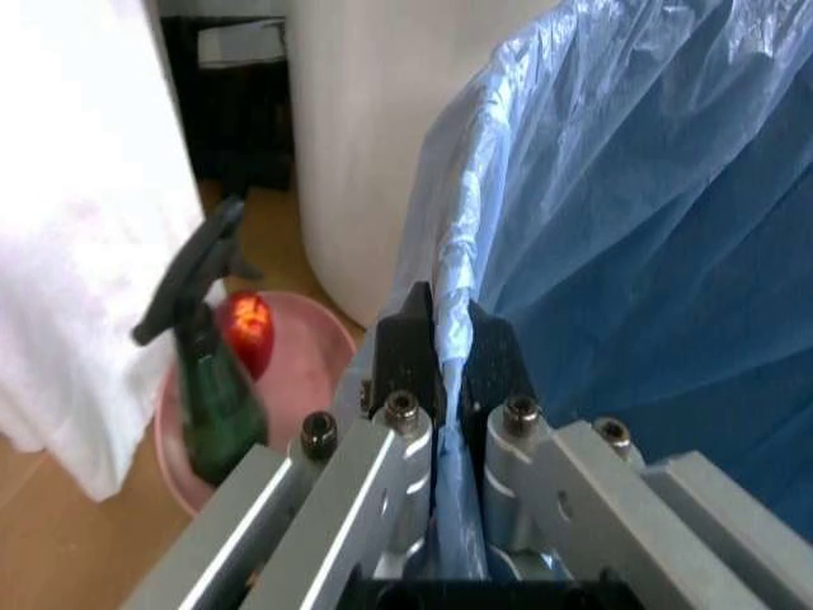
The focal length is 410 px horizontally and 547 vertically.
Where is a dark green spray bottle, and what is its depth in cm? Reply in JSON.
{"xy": [224, 413], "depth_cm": 34.0}
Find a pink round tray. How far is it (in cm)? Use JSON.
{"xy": [314, 348], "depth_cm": 49.6}
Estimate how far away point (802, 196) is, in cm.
18.1
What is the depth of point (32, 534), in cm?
37.2
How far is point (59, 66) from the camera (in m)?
0.240
